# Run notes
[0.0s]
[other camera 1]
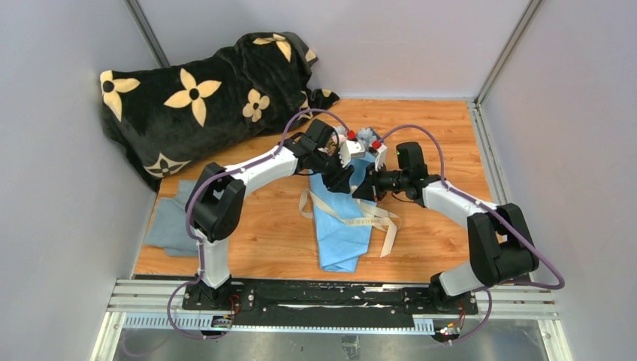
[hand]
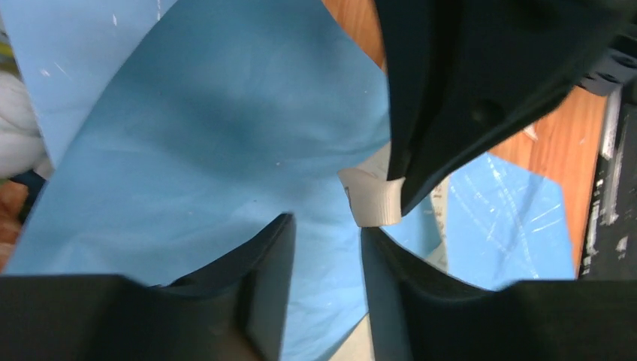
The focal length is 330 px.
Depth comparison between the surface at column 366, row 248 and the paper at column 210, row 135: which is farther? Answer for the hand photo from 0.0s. The paper at column 210, row 135
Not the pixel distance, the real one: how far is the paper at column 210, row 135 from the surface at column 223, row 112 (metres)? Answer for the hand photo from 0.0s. 0.013 m
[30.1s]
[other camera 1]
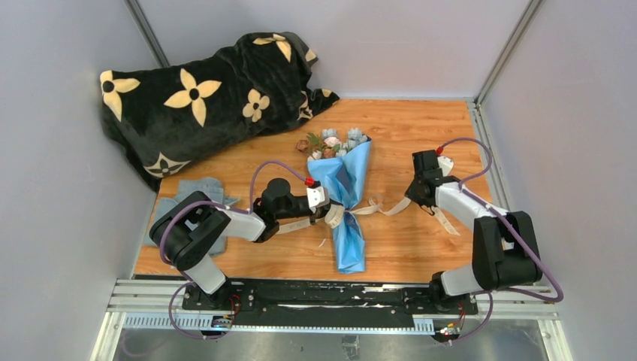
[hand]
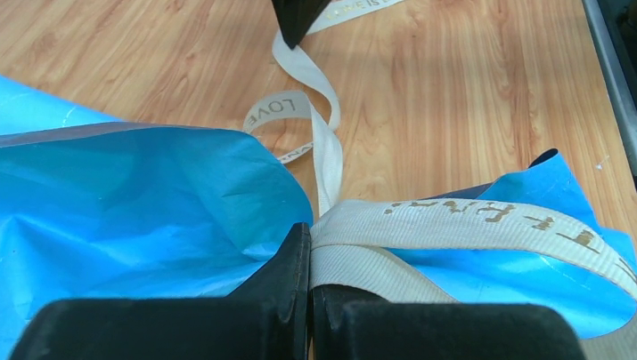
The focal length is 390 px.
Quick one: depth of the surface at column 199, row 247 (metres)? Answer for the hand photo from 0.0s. 0.173 m
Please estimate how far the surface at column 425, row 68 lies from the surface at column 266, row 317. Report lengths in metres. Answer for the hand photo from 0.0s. 0.085 m
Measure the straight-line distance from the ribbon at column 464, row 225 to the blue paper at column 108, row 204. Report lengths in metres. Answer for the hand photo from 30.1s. 0.177 m
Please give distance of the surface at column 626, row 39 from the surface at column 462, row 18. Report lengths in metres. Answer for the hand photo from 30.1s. 0.133 m
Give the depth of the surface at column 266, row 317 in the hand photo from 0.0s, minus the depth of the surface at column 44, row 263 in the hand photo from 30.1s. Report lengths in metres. -0.092 m
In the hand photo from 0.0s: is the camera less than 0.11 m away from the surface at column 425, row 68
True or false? True
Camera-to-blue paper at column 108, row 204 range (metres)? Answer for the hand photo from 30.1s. 0.198 m
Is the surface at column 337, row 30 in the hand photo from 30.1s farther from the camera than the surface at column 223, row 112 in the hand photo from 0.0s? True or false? True
